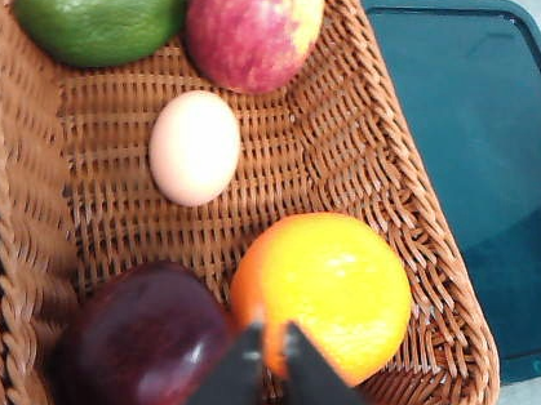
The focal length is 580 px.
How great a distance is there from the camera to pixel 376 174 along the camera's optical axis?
0.971 ft

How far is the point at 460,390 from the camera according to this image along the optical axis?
0.802 ft

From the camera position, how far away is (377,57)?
12.20 inches

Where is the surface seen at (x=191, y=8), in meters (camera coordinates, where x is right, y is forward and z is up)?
(-0.040, 0.301, 0.100)

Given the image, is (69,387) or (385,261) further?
(385,261)

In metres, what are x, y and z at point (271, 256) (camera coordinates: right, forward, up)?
(0.001, 0.242, -0.022)

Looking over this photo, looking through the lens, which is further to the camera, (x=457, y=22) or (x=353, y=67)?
(x=457, y=22)

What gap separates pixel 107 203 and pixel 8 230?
0.075 m

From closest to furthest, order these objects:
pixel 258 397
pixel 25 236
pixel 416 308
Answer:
pixel 258 397 < pixel 25 236 < pixel 416 308

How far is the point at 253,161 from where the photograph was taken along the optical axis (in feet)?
1.059

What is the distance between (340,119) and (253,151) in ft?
0.168

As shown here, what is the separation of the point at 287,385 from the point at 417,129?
304mm

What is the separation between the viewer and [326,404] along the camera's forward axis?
9.1 centimetres

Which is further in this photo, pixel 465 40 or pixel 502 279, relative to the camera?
pixel 465 40

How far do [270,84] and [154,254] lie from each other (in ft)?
0.356

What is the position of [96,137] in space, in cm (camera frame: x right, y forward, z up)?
(-8.9, 30.2, 3.3)

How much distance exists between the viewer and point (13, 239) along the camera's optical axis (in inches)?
8.46

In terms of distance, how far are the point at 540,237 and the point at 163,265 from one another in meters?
0.253

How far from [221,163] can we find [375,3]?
20.9 centimetres

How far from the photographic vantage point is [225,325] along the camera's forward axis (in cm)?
22.2

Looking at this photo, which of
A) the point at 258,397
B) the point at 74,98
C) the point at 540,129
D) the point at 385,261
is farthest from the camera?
the point at 540,129

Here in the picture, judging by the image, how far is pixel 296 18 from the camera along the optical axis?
29.1cm

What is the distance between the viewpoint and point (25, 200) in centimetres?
23.4
